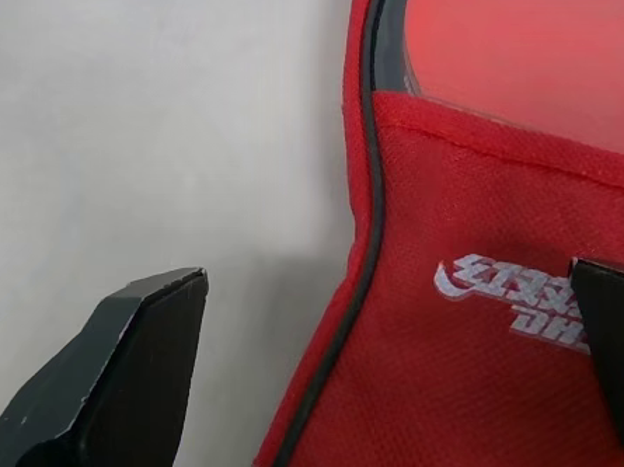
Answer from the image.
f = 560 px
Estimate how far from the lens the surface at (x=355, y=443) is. Roughly 9.6 centimetres from the viewpoint.
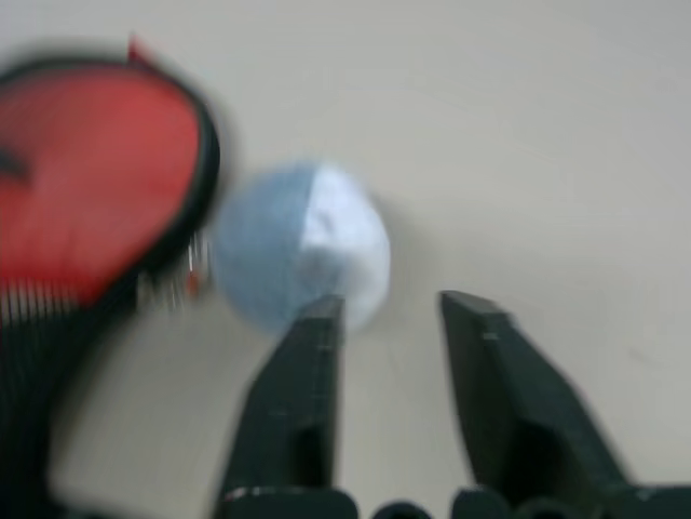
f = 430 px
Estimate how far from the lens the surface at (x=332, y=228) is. Roughly 14.3 centimetres from the viewpoint.
